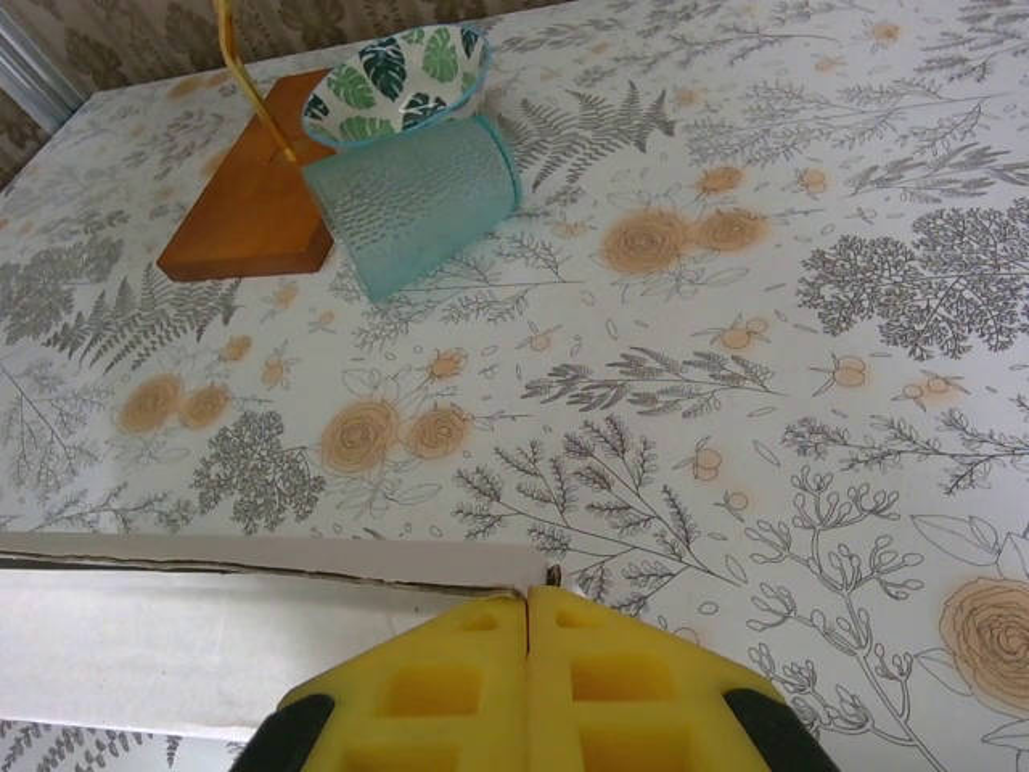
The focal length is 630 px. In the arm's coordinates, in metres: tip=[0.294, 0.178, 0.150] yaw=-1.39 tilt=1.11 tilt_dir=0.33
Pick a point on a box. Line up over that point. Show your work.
Box: at (195, 644)
Going straight down, the gripper lands at: (649, 746)
Offset right in the image ~ -0.061 m
Offset up in the image ~ 0.002 m
Image right, in the arm's axes = (cos(yaw), sin(yaw)) = (cos(-1.39), sin(-1.39)) = (0.180, -0.984)
Image up, in the arm's axes = (-sin(yaw), cos(yaw)) = (0.984, 0.180)
Move = offset right * image right + offset up * image up = -0.061 * (0.180, -0.984) + 0.002 * (0.984, 0.180) = (-0.009, 0.060) m
New position = tip + move = (0.294, 0.178) + (-0.009, 0.060) = (0.285, 0.238) m
Distance to move = sqrt((-0.009)**2 + 0.060**2) = 0.061 m
Lined up already (within 0.02 m)? 0.061 >= 0.02, so no
